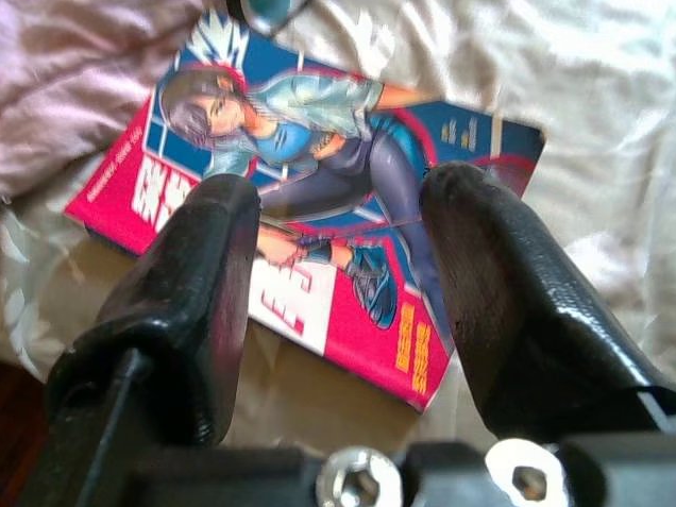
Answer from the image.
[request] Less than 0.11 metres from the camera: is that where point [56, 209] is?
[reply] no
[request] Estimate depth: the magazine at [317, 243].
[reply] 21.3 centimetres
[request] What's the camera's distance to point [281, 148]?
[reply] 23.3 centimetres
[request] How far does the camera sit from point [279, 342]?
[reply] 21.1 centimetres
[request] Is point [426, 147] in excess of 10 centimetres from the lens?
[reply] yes
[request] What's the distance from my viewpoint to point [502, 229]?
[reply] 6.6 centimetres
